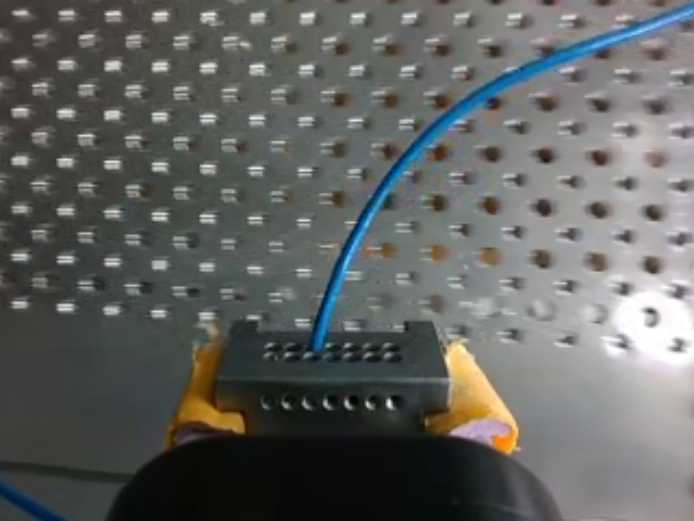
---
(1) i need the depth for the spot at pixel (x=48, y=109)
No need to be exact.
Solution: 27 cm
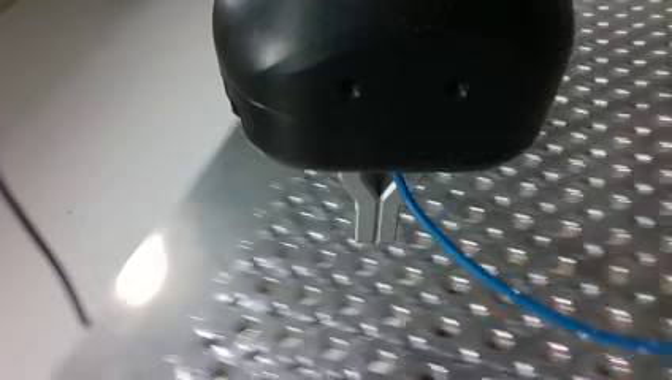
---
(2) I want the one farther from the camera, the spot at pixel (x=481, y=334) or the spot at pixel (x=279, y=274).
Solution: The spot at pixel (x=279, y=274)
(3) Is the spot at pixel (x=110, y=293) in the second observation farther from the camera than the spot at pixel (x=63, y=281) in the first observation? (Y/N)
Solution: N
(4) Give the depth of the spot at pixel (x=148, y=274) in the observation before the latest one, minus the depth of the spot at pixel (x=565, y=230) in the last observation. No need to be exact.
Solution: 5 cm
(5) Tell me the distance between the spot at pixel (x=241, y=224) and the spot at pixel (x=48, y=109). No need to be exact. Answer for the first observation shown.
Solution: 9 cm
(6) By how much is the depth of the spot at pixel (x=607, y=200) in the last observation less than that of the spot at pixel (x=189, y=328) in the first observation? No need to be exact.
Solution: 4 cm
